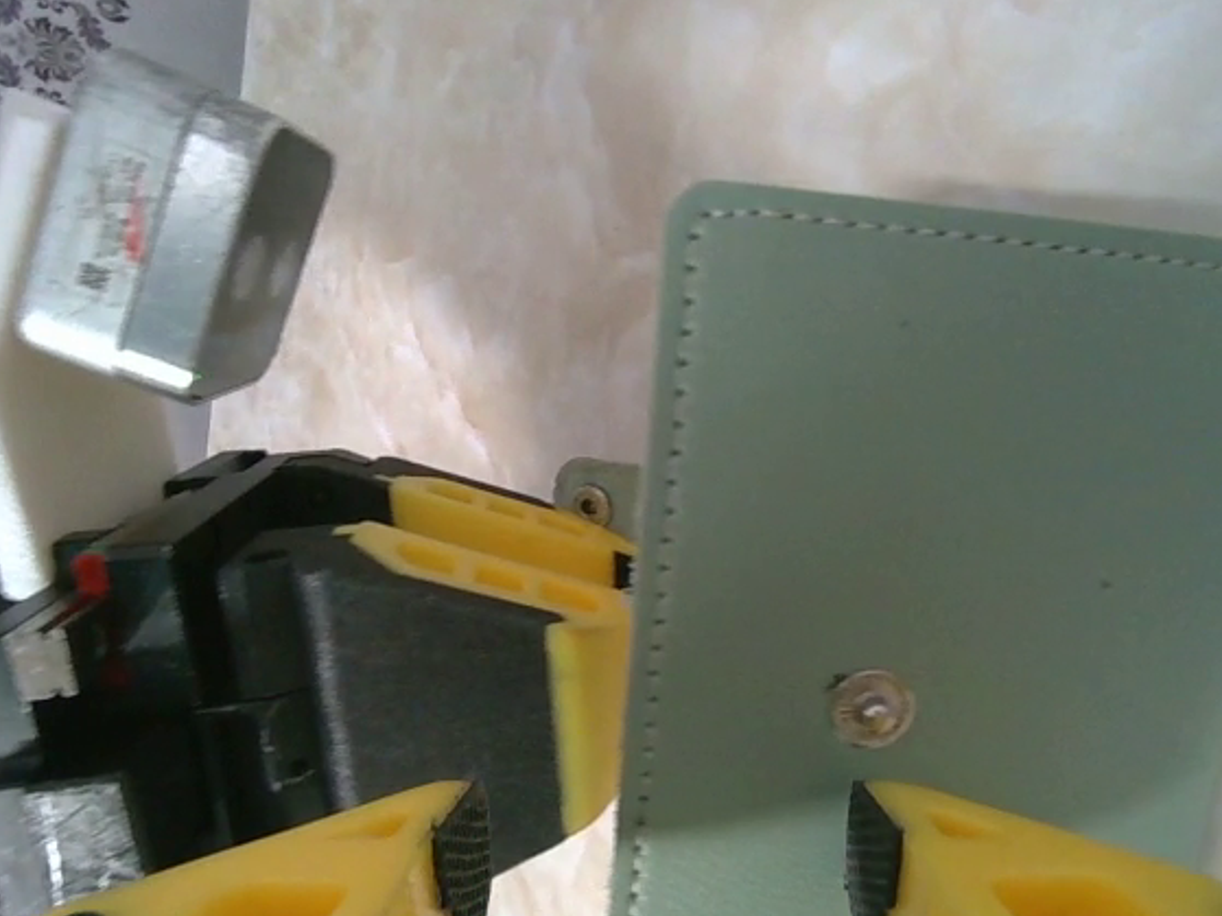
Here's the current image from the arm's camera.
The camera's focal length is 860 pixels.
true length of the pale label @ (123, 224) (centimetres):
2
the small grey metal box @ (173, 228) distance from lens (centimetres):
12
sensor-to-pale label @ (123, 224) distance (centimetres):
11
